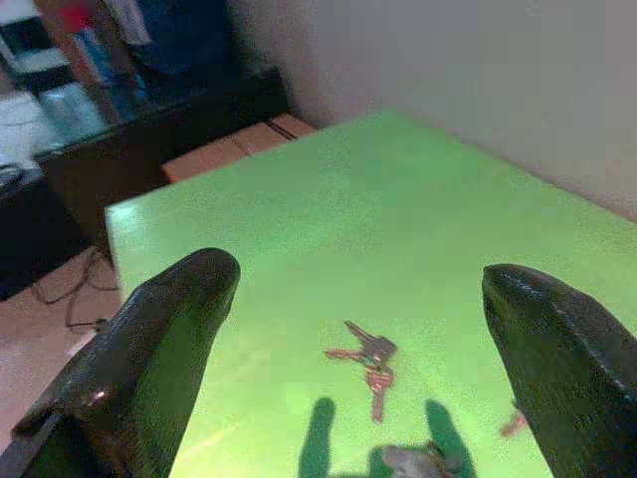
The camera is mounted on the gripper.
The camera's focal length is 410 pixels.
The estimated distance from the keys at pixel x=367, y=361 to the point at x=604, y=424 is 0.259 meters.
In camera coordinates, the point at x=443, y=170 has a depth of 0.499 meters.
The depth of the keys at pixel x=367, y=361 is 0.312 meters.
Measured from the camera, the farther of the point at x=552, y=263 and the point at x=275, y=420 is the point at x=552, y=263.
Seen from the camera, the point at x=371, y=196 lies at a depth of 0.480 meters.
